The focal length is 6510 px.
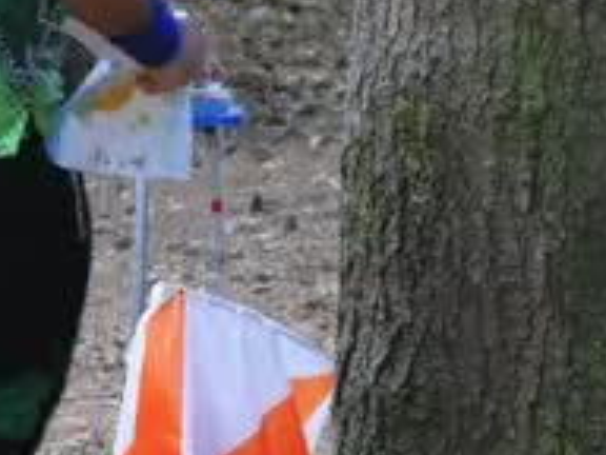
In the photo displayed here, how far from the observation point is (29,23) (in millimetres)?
8078

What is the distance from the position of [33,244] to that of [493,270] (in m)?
0.74

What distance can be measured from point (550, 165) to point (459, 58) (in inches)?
7.0

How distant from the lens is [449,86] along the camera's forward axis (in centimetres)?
783

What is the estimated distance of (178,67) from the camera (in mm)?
8068

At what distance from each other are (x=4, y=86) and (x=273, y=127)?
965 centimetres

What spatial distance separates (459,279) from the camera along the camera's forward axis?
7.86 meters

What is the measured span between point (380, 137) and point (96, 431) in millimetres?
4485

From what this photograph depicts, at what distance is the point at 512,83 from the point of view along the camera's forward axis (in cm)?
778

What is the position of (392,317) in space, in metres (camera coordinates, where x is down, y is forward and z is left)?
(0.11, 7.98, -0.11)

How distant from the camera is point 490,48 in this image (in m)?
7.80

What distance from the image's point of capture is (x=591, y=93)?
776 centimetres

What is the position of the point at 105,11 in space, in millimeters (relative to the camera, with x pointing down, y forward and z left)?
(-257, 7748, 235)

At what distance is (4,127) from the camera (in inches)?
319

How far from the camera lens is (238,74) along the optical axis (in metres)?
18.6

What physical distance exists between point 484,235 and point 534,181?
0.34 ft

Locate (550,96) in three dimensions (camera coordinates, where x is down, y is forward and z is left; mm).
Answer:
(-156, 7759, -295)

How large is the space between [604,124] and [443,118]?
8.1 inches
